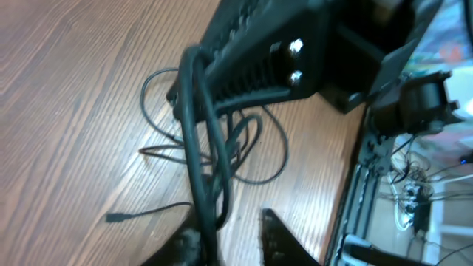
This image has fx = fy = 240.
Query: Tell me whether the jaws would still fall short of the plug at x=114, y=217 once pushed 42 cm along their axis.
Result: no
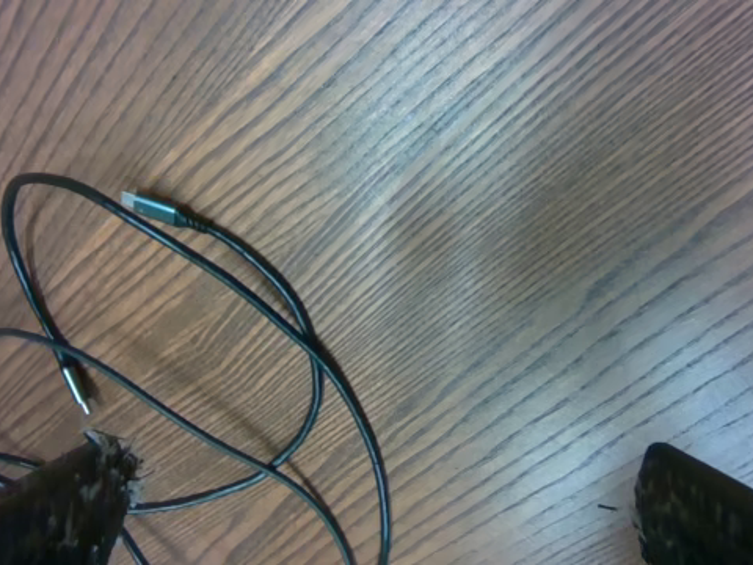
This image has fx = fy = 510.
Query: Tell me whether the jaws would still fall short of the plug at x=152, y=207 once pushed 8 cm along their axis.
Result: yes
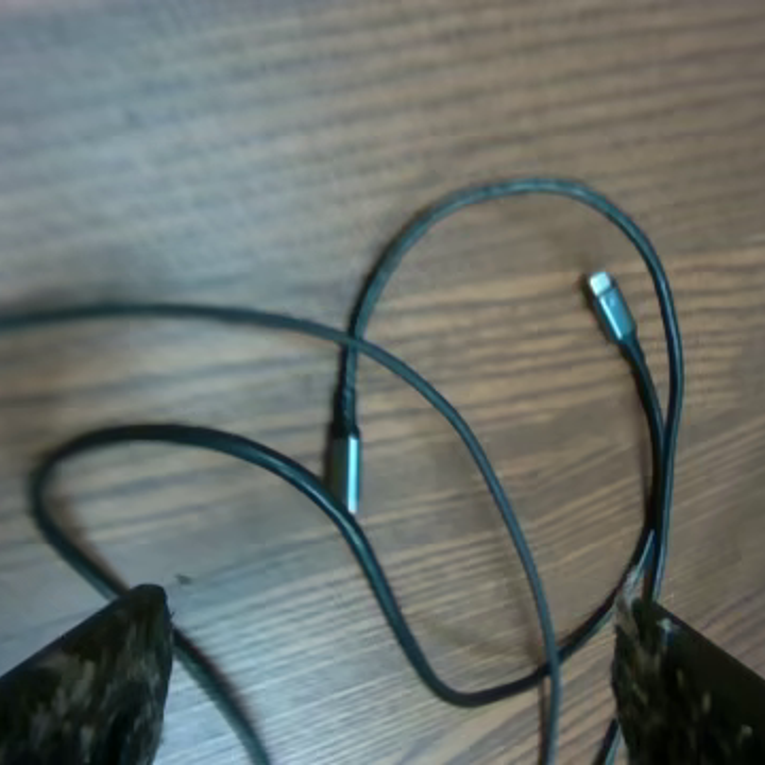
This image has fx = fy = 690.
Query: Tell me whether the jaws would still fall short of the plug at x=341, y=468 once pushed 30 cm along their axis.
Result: no
